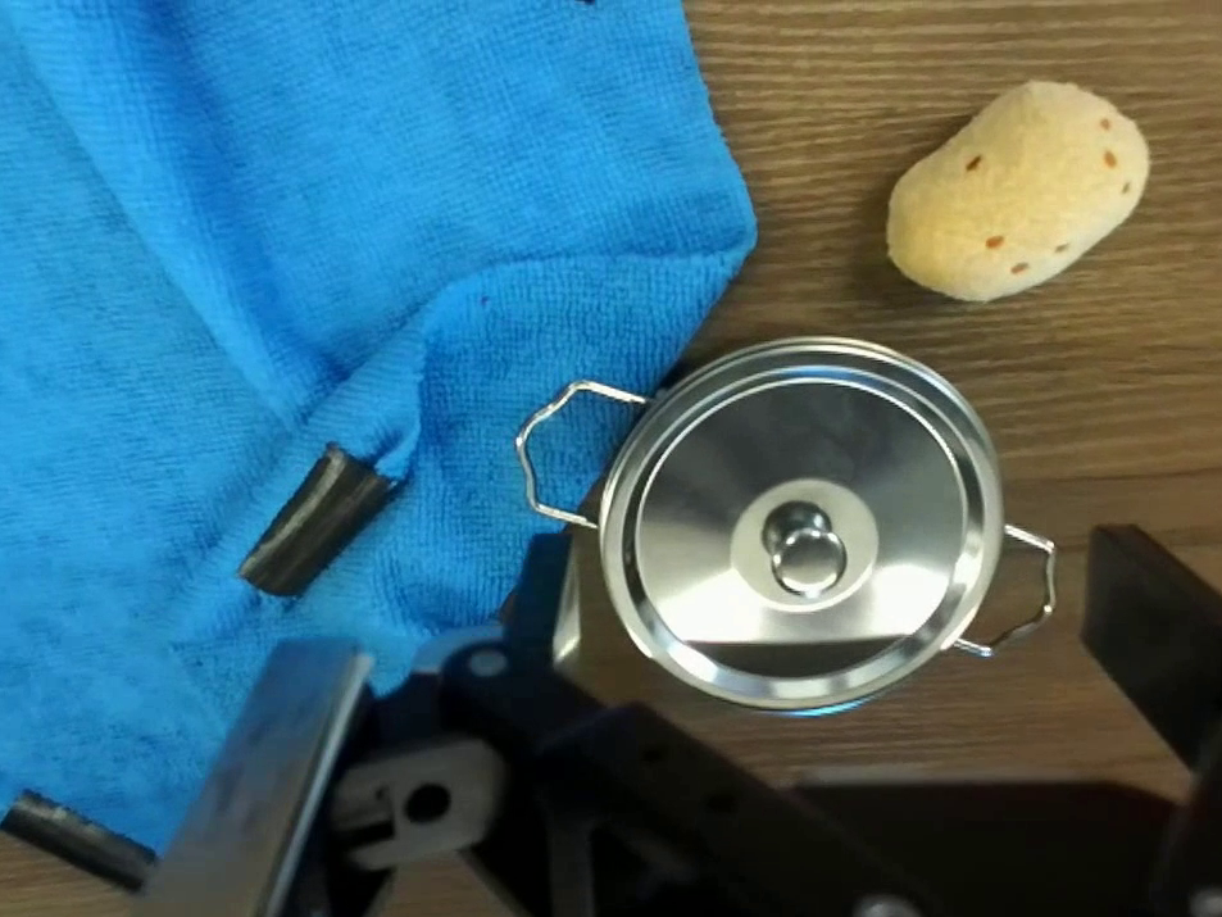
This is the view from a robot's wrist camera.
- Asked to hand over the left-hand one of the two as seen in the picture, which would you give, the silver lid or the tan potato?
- the silver lid
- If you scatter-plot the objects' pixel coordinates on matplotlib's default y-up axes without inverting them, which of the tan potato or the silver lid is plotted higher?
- the silver lid
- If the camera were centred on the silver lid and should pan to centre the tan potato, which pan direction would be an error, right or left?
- left
